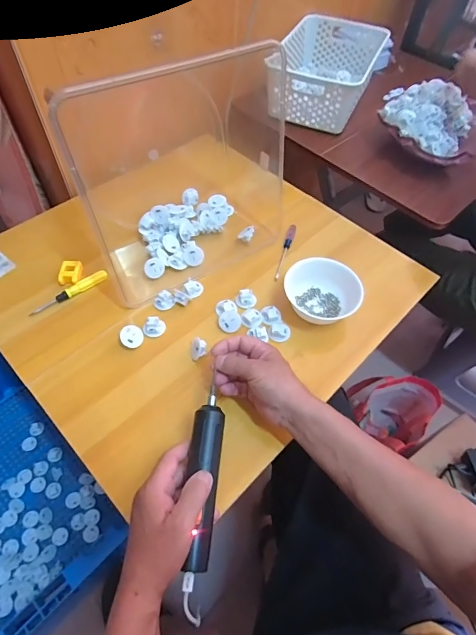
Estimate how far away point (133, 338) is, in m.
0.540
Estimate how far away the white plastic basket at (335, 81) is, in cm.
86.6
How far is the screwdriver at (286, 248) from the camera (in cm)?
66.4
